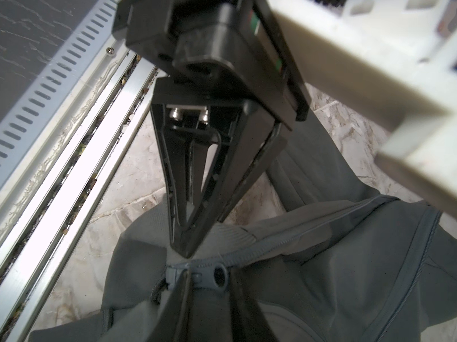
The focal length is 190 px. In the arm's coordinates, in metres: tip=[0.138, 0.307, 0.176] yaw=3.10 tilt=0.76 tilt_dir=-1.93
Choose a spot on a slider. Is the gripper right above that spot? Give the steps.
Slider: at (217, 278)
Spot straight below the gripper: (209, 278)
Error right in the picture ≈ 0.004 m
Error up in the picture ≈ 0.000 m
Picture right, in the arm's axes = (cos(yaw), sin(yaw)) = (cos(3.10), sin(3.10)) = (-0.999, 0.042)
Picture up, in the arm's axes = (-sin(yaw), cos(yaw)) = (-0.042, -0.999)
Move = error right × picture right + error up × picture up = 0.004 × (-0.999, 0.042) + 0.000 × (-0.042, -0.999) = (-0.004, 0.000) m
Goal = tip + move = (0.138, 0.307) + (-0.004, 0.000) = (0.134, 0.307) m
Distance to move = √((-0.004)² + 0.000²) = 0.004 m
Lined up (within 0.02 m)? 0.004 < 0.02, so yes
